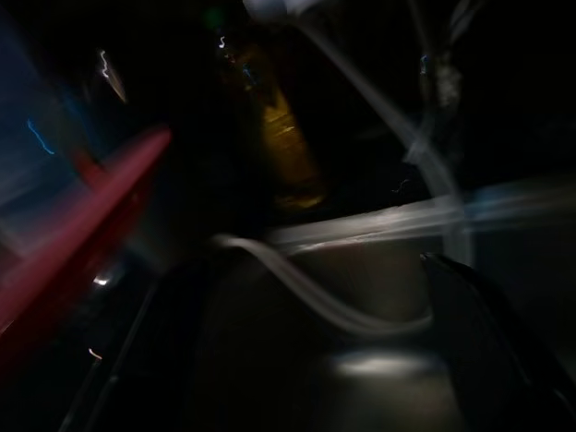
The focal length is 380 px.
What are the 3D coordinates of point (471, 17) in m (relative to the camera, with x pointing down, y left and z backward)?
(-0.186, -0.171, -0.342)

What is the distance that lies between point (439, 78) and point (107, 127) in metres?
0.338

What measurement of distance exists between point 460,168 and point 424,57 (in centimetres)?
11.9

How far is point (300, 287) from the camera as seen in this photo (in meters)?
0.456

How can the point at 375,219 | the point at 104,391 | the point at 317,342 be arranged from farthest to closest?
the point at 317,342
the point at 375,219
the point at 104,391

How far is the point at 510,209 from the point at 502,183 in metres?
0.030

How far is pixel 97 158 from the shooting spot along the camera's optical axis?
1.320ft

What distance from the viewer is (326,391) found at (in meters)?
0.479

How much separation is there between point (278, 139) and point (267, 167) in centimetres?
4.9

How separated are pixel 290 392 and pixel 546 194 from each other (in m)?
0.368

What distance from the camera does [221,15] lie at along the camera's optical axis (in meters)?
0.416

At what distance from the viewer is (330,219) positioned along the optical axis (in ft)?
1.467

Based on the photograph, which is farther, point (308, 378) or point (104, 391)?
point (308, 378)

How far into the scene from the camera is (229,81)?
0.454 metres

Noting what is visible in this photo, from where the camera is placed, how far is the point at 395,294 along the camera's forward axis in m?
0.427

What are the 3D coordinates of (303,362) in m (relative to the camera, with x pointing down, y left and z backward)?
(0.192, -0.020, -0.490)

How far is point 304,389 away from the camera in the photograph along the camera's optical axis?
483 mm

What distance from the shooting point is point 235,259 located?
0.462 metres

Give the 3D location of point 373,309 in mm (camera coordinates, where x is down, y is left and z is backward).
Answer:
(113, -103, -449)

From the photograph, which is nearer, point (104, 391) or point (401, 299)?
point (104, 391)

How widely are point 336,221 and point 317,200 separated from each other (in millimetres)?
58

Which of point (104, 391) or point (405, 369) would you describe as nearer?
point (104, 391)

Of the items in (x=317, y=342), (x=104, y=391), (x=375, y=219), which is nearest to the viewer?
(x=104, y=391)
